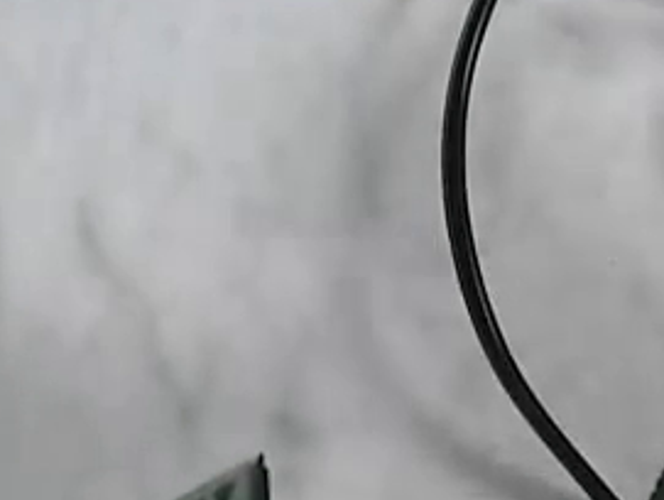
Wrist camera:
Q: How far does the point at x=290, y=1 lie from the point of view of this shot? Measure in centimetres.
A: approximately 22.1 centimetres
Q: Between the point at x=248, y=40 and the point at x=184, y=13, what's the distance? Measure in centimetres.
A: approximately 1.5 centimetres
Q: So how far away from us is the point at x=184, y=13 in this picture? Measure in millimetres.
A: approximately 223 millimetres
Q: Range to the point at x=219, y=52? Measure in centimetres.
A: approximately 22.0 centimetres
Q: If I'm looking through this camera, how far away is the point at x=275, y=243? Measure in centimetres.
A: approximately 21.0 centimetres
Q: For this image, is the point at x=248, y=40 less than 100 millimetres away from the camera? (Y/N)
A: N
